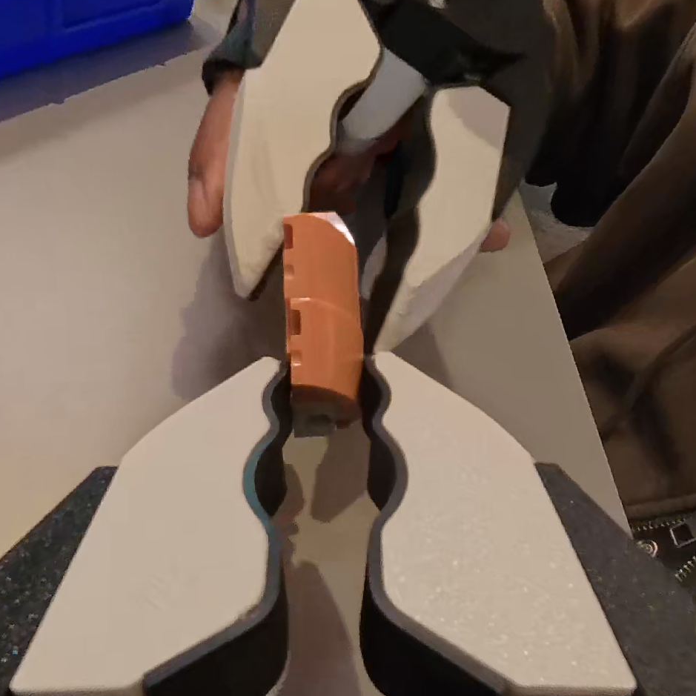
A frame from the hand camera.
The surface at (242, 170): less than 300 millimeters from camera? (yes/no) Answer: Yes
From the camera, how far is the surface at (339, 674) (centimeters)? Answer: 17.1 centimeters
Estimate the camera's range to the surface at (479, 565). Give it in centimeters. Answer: 7.5 centimeters
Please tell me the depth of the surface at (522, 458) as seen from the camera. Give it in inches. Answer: 3.7 inches
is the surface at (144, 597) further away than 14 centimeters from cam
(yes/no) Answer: No
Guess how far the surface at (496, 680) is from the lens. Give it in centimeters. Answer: 6.1 centimeters
